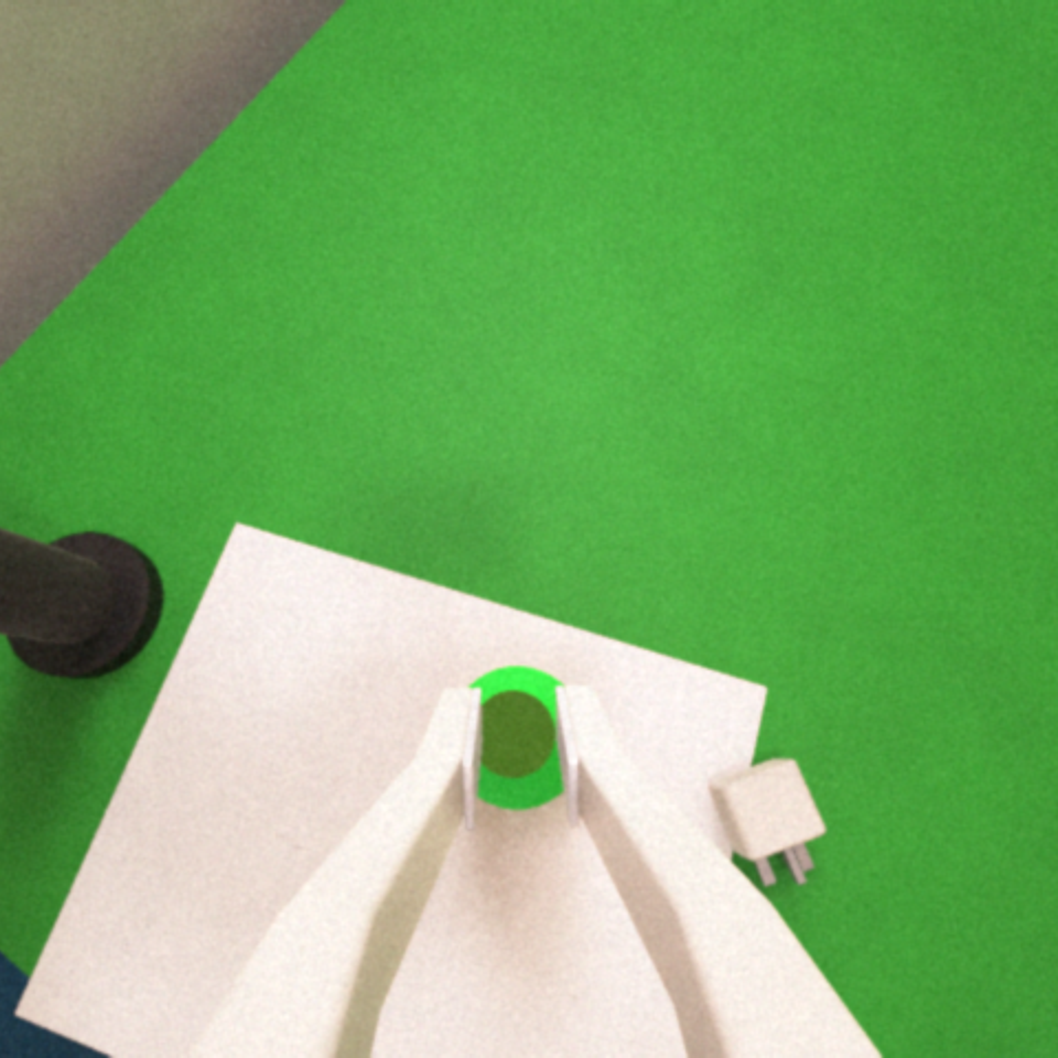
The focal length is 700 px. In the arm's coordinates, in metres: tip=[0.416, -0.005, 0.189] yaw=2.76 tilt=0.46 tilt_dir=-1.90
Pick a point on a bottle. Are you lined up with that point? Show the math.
Bottle: pixel (519, 737)
Going straight down, the gripper lands at: (525, 726)
Error right in the picture: about -0.003 m
Error up in the picture: about -0.004 m
Picture right, in the arm's axes = (cos(yaw), sin(yaw)) = (cos(2.76), sin(2.76)) = (-0.928, 0.372)
Picture up, in the arm's axes = (-sin(yaw), cos(yaw)) = (-0.372, -0.928)
Move = error right * picture right + error up * picture up = -0.003 * (-0.928, 0.372) + (-0.004) * (-0.372, -0.928) = (0.004, 0.003) m
New position = tip + move = (0.416, -0.005) + (0.004, 0.003) = (0.420, -0.002) m
Length of the move = sqrt(0.004^2 + 0.003^2) = 0.005 m
Lined up (within 0.02 m)? 0.005 < 0.02, so yes
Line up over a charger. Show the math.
Charger: pixel (768, 816)
Going straight down, the gripper lands at: (525, 726)
Error right in the picture: about 0.121 m
Error up in the picture: about -0.044 m
Picture right, in the arm's axes = (cos(yaw), sin(yaw)) = (cos(2.76), sin(2.76)) = (-0.928, 0.372)
Picture up, in the arm's axes = (-sin(yaw), cos(yaw)) = (-0.372, -0.928)
Move = error right * picture right + error up * picture up = 0.121 * (-0.928, 0.372) + (-0.044) * (-0.372, -0.928) = (-0.096, 0.086) m
New position = tip + move = (0.416, -0.005) + (-0.096, 0.086) = (0.320, 0.081) m
Length of the move = sqrt((-0.096)^2 + 0.086^2) = 0.129 m
Lined up before moving (within 0.02 m)? 0.129 >= 0.02, so no
